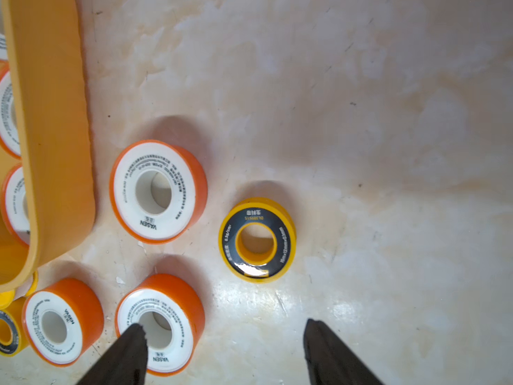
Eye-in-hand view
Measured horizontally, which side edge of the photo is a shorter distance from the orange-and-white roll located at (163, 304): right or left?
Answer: left
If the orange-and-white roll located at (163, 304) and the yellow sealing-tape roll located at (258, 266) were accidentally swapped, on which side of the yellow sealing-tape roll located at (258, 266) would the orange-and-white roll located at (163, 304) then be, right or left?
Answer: right
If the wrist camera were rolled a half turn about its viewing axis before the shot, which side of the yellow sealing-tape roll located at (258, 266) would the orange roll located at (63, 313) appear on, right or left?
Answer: right
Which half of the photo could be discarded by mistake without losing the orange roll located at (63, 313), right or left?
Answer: right
